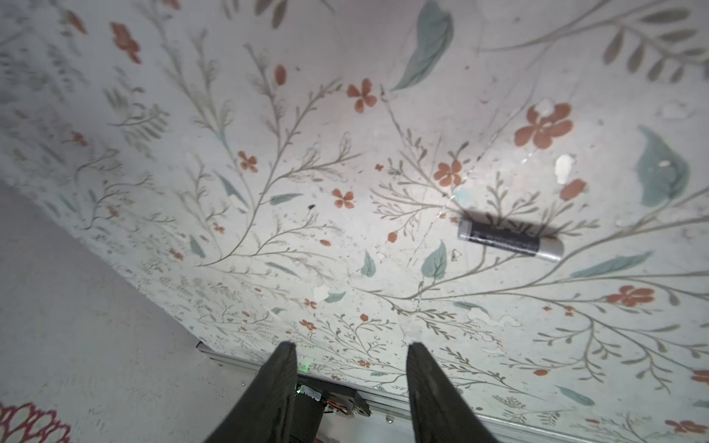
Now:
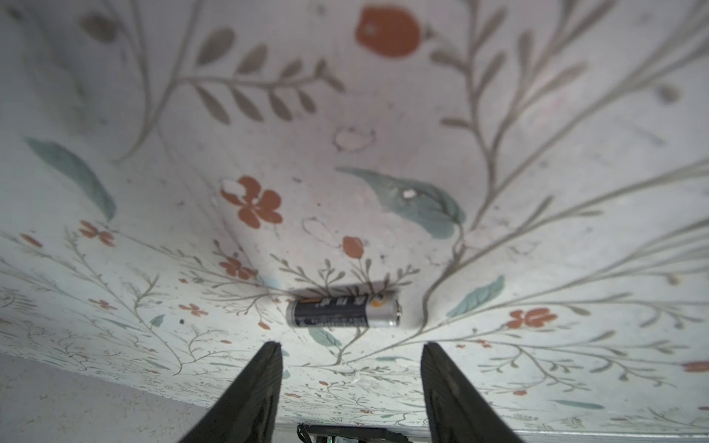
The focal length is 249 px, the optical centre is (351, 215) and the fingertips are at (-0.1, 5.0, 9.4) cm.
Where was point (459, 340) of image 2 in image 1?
[553, 302]
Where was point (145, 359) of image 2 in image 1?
[193, 237]
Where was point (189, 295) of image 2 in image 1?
[362, 183]
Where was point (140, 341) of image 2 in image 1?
[223, 214]
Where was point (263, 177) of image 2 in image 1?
[578, 110]
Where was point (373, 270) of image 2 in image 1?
[564, 214]
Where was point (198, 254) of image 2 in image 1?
[431, 148]
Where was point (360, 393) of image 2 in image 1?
[387, 339]
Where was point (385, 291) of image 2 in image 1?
[548, 236]
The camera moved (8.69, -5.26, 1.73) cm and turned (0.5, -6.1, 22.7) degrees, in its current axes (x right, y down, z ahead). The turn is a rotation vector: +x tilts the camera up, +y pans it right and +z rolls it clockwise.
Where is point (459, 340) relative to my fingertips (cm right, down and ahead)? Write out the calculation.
In image 1: (553, 302)
Lens distortion: small
Corrected for the turn = (553, 302) rotated by (-0.5, 6.1, -22.7) degrees = (623, 214)
Disparity in x = 623 - 459 = 164 px
Pixels from centre = 623 - 351 = 272 px
Depth = (focal length * move right - pixels from centre * move ahead) / disparity = (249 * 8.69 - 272 * 1.73) / 164 = (2163.81 - 470.56) / 164 = 1693.25 / 164 = 10.3 cm
Right of the camera ~ 4.5 cm
Down from the camera ~ 4.9 cm
From the fingertips = (right, down, depth) - fingertips = (4.5, 4.9, 10.3) - (-0.1, 5.0, 9.4) = (4.6, -0.1, 0.9) cm
Between the fingers? maybe
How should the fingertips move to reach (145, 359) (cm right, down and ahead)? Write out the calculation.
In image 1: (193, 237)
Lens distortion: small
Corrected for the turn = (193, 237) rotated by (-0.5, 6.1, -22.7) degrees = (247, 289)
Disparity in x = 247 - 145 = 102 px
Pixels from centre = 247 - 351 = -104 px
Depth = (focal length * move right - pixels from centre * move ahead) / disparity = (249 * 8.69 - (-104) * 1.73) / 102 = (2163.81 - (-179.92)) / 102 = 2343.73 / 102 = 23.0 cm
Right of the camera ~ -19.2 cm
Down from the camera ~ 12.6 cm
From the fingertips = (right, down, depth) - fingertips = (-19.2, 12.6, 23.0) - (-0.1, 5.0, 9.4) = (-19.1, 7.6, 13.6) cm
Between the fingers? no
